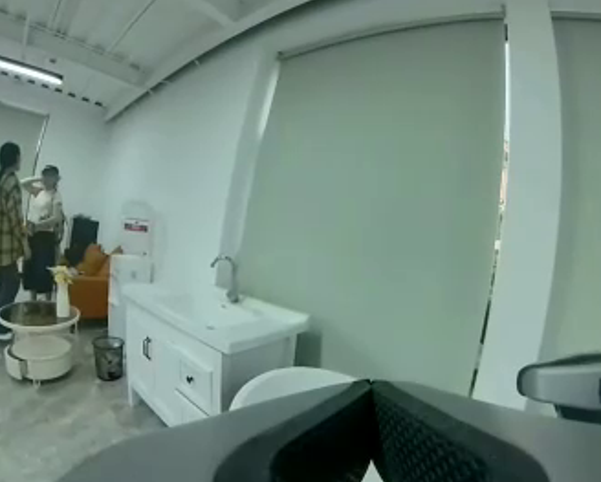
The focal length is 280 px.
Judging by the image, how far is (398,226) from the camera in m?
1.290

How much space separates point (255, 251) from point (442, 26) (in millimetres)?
1845

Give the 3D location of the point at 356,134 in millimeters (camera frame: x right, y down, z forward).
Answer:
(303, -616, 1510)

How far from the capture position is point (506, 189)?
0.870 m

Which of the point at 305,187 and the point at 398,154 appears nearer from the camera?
the point at 398,154

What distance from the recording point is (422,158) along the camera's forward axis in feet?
4.097

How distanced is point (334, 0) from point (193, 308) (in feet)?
7.012

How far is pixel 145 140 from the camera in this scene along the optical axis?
3119 millimetres

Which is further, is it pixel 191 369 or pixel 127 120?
pixel 127 120

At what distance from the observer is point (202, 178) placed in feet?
7.036

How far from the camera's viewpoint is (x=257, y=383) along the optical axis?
0.953m

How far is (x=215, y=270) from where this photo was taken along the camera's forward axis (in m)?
1.894

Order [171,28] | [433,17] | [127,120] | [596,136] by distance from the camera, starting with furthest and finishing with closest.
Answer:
[127,120] → [171,28] → [433,17] → [596,136]

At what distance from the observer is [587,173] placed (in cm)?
76.1

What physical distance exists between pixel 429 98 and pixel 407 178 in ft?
1.541

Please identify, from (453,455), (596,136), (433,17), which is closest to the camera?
(453,455)

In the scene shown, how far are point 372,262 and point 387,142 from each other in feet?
2.153

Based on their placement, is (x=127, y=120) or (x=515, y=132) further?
(x=127, y=120)

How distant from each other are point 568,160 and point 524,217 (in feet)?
1.332

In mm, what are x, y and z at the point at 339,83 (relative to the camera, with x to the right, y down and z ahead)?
(216, -1018, 1639)

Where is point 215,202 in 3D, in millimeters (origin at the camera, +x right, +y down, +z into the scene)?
(-608, -272, 1988)

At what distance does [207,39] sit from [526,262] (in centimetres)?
288.1

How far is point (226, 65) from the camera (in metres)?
2.251
